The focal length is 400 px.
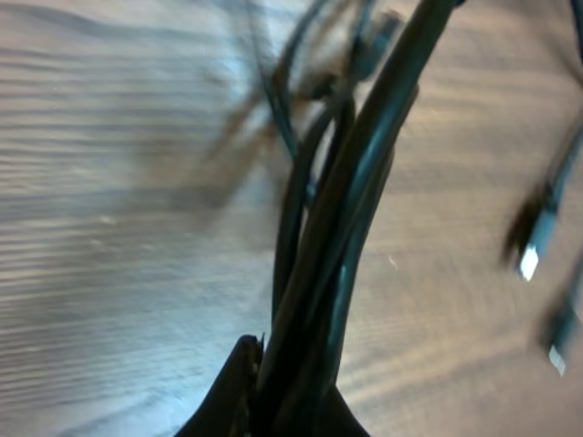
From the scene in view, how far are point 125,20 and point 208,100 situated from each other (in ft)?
0.135

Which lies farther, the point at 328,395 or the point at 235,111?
the point at 235,111

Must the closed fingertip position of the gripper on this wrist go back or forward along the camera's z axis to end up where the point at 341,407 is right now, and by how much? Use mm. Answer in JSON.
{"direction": "back", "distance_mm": 33}

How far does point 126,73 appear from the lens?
149 millimetres

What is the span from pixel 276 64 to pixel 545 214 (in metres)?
0.161

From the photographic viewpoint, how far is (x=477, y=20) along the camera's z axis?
7.12 inches

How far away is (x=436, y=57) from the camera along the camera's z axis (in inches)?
7.05

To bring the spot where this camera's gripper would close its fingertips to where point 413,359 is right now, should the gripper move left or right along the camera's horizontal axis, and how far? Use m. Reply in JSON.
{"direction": "right", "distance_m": 0.067}

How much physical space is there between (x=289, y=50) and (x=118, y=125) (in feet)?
0.247

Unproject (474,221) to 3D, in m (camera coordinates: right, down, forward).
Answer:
(0.092, 0.002, 0.200)

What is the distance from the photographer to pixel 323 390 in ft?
0.220

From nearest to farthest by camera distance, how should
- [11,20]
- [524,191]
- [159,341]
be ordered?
[11,20] < [159,341] < [524,191]

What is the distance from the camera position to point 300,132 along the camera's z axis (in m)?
0.170

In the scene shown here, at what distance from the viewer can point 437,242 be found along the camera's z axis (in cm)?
19.7

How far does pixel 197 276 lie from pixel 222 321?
0.024 m

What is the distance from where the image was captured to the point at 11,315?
15.4 centimetres

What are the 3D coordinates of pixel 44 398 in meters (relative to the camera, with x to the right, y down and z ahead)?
(-0.105, 0.076, 0.163)

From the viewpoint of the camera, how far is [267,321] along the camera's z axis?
0.182 meters

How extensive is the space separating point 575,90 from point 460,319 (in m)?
0.130

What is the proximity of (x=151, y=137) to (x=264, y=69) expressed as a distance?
53 mm

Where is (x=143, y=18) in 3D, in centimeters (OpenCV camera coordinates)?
(-5.6, -7.6, 14.7)

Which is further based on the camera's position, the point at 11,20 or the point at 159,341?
the point at 159,341

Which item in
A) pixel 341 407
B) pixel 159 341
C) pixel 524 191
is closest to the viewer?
pixel 341 407

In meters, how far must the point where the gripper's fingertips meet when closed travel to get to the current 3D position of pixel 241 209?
0.085

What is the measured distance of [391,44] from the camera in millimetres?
172

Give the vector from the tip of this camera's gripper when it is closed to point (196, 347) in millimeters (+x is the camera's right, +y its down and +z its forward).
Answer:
(-40, 24, 80)

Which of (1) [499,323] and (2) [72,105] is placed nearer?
(2) [72,105]
